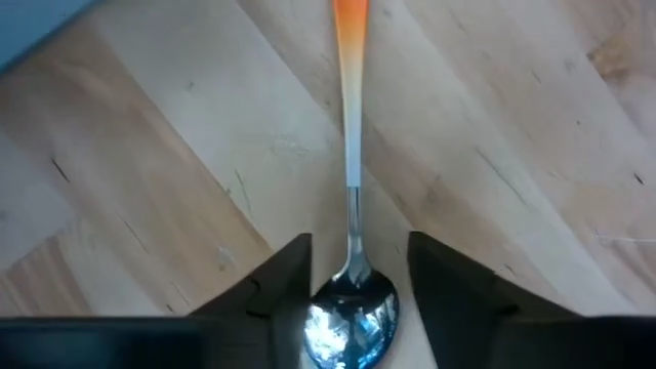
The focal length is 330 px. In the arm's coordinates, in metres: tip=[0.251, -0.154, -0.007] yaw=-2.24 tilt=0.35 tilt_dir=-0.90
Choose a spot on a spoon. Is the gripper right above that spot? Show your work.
Spoon: at (353, 205)
Going straight down, the gripper lands at: (358, 242)
Error right in the image ≈ -0.001 m
Error up in the image ≈ 0.013 m
Image right, in the arm's axes = (cos(yaw), sin(yaw)) = (cos(-2.24), sin(-2.24)) = (-0.620, -0.784)
Image up, in the arm's axes = (-sin(yaw), cos(yaw)) = (0.784, -0.620)
Move = error right × image right + error up × image up = -0.001 × (-0.620, -0.784) + 0.013 × (0.784, -0.620) = (0.011, -0.007) m
New position = tip + move = (0.251, -0.154) + (0.011, -0.007) = (0.262, -0.161) m
Length of the move = √(0.011² + (-0.007)²) = 0.013 m
Lined up (within 0.02 m)? 0.013 < 0.02, so yes
